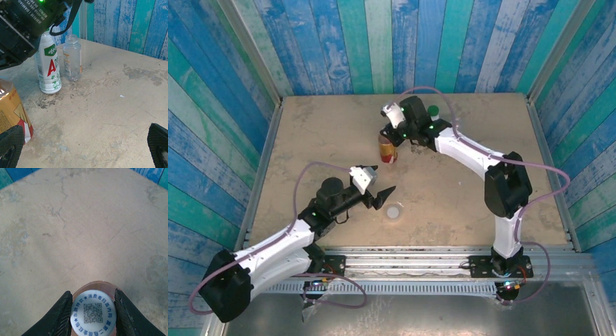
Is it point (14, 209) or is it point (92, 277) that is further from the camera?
point (14, 209)

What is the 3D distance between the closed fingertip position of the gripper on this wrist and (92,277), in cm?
18.9

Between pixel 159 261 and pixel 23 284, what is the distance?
29.0cm

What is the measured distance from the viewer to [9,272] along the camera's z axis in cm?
31.3

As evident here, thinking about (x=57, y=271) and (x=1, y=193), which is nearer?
(x=57, y=271)

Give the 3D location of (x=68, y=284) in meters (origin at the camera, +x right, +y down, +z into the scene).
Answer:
(-0.031, 0.068, 0.283)

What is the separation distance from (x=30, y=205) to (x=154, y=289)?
0.385m

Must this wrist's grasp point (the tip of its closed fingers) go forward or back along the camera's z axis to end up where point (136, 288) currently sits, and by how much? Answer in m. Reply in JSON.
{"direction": "forward", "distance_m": 0.166}

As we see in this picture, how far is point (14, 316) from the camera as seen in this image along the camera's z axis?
26.9 centimetres

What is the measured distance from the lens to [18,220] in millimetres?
381

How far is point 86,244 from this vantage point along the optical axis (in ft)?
1.049

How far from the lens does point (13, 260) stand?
326 millimetres

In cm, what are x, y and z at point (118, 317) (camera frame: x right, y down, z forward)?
(2.1, 4.0, 8.3)

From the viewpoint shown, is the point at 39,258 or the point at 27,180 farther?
the point at 27,180

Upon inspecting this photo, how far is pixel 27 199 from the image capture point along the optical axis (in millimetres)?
416

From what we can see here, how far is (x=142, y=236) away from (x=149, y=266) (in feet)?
0.245

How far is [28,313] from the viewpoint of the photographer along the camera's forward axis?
268 millimetres

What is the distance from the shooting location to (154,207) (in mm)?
344

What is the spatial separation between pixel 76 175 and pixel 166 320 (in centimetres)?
45.2

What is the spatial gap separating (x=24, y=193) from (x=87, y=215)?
0.222 m

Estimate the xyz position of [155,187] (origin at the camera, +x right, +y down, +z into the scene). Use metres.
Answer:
(0.203, -0.185, 0.376)

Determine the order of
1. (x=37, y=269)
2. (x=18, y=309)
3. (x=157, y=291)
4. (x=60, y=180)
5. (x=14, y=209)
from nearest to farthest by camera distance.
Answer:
(x=157, y=291), (x=18, y=309), (x=37, y=269), (x=14, y=209), (x=60, y=180)

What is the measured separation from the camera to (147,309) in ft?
0.794

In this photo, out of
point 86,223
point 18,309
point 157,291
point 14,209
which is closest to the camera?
point 157,291

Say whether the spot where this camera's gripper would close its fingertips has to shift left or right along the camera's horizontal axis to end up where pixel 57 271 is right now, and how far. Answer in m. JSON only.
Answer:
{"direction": "left", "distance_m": 0.063}

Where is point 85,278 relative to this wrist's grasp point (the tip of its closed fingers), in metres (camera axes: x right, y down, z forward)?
(-0.003, 0.022, 0.189)

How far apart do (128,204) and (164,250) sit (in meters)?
0.155
